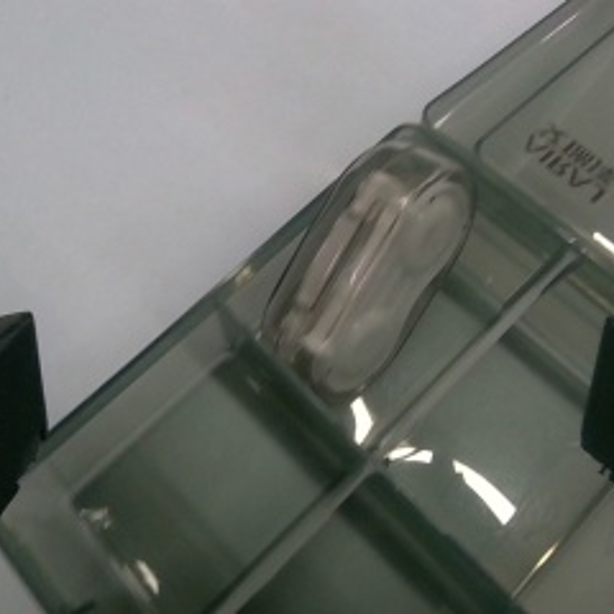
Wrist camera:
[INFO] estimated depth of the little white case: 12.1 cm
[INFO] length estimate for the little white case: 5.8 cm
